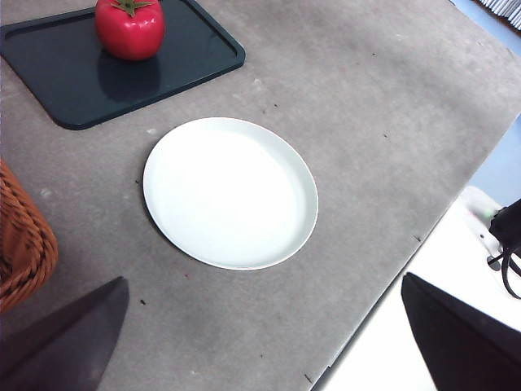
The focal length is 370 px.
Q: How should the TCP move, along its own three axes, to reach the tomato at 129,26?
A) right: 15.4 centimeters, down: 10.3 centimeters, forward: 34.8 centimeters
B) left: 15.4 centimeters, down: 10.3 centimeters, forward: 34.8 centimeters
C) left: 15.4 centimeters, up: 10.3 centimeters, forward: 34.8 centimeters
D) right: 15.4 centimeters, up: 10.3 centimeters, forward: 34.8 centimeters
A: C
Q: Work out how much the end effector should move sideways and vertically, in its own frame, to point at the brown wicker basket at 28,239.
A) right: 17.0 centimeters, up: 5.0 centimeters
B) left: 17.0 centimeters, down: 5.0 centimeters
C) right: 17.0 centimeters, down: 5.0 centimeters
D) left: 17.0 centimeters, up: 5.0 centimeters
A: B
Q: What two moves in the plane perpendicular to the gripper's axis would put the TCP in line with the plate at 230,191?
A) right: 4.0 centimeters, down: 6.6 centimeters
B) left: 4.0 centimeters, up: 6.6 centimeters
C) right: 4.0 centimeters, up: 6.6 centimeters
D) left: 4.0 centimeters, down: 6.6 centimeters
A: D
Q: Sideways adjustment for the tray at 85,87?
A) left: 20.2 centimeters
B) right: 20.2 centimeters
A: A
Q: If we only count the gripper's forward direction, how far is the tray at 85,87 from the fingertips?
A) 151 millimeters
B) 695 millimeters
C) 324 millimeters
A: C
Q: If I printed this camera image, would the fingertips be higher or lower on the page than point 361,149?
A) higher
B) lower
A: B
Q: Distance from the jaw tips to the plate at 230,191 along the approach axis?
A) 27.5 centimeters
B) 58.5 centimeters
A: A
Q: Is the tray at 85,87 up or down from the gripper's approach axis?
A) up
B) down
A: A
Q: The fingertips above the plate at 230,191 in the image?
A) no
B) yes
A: A
